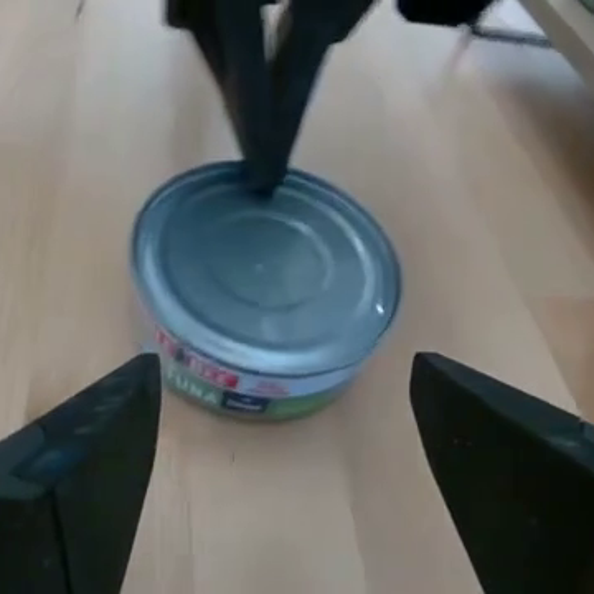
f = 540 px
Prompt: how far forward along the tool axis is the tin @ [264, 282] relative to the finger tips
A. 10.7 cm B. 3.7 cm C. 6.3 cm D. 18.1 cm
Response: C. 6.3 cm

